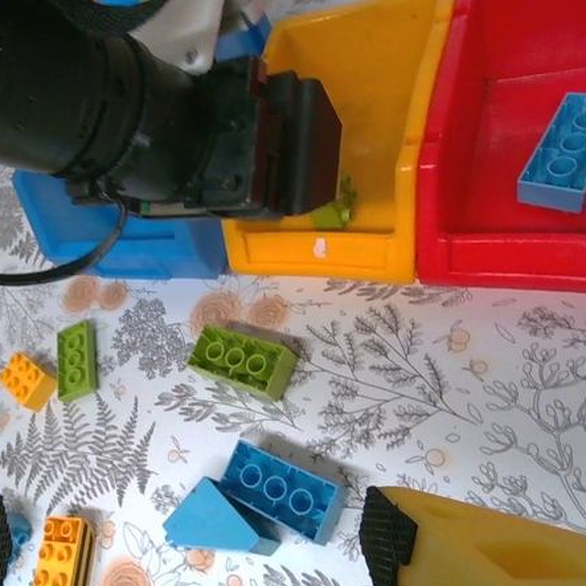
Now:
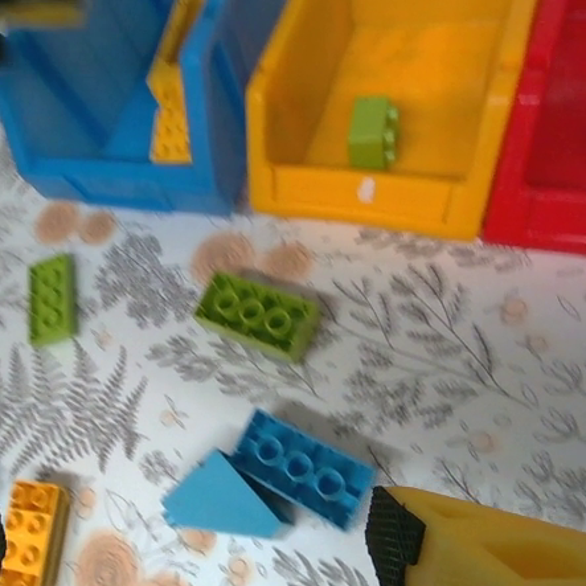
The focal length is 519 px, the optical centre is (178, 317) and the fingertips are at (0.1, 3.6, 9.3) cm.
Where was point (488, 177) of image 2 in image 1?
[411, 229]
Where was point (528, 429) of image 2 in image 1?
[475, 443]
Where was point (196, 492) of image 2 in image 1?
[190, 515]
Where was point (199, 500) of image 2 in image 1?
[193, 522]
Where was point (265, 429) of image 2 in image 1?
[251, 458]
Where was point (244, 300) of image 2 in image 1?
[228, 349]
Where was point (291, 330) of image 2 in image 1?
[266, 371]
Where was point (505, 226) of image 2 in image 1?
[433, 268]
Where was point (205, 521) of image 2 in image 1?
[200, 541]
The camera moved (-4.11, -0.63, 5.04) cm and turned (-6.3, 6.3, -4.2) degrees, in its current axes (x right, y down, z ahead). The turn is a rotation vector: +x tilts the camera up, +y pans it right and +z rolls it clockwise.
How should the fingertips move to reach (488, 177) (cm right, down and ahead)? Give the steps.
Match in image 1: (411, 229)
Lens distortion: small
Without the rotation = (411, 229) rotated by (6.3, -6.3, 4.2) degrees = (357, 189)
Disparity in x = 357 − 488 = -131 px
Pixels from centre = 357 − 178 = 179 px
Depth = (focal length × move right − pixels from centre × move ahead) ÷ disparity = (519 × (-4.11) − 179 × 5.04) ÷ (-131) = (-2133.09 − 902.16) ÷ (-131) = -3035.25 ÷ (-131) = 23.2 cm
Right of the camera ≈ 14.1 cm
Down from the camera ≈ -6.3 cm
Offset = (right, down, depth) − fingertips = (14.1, -6.3, 23.2) − (0.1, 3.6, 9.3) = (14.0, -9.9, 13.9) cm
Between the fingers? no
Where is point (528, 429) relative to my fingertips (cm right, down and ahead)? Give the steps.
Match in image 1: (475, 443)
Lens distortion: small
Without the rotation = (475, 443) rotated by (6.3, -6.3, 4.2) degrees = (391, 397)
Disparity in x = 391 − 528 = -137 px
Pixels from centre = 391 − 178 = 213 px
Depth = (focal length × move right − pixels from centre × move ahead) ÷ disparity = (519 × (-4.11) − 213 × 5.04) ÷ (-137) = (-2133.09 − 1073.52) ÷ (-137) = -3206.61 ÷ (-137) = 23.4 cm
Right of the camera ≈ 16.0 cm
Down from the camera ≈ 5.1 cm
Offset = (right, down, depth) − fingertips = (16.0, 5.1, 23.4) − (0.1, 3.6, 9.3) = (15.9, 1.5, 14.1) cm
Between the fingers? no
